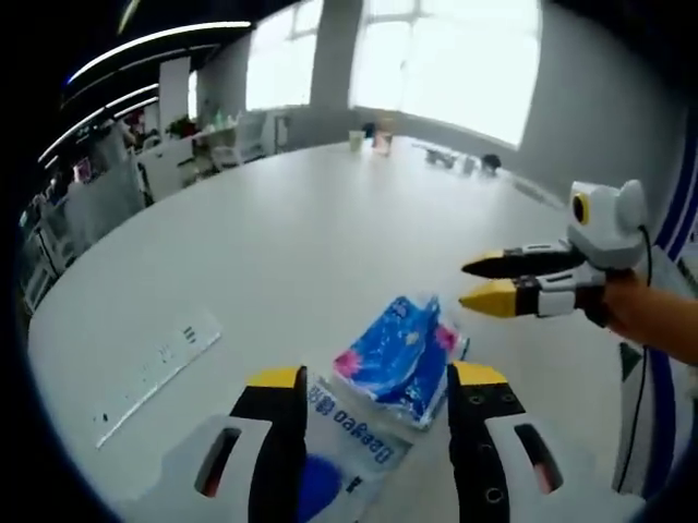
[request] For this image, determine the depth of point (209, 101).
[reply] 3147 millimetres.
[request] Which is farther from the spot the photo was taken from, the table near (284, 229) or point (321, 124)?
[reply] Point (321, 124).
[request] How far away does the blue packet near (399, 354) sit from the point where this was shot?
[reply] 216 millimetres.
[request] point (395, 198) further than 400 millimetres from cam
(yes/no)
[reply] Yes.
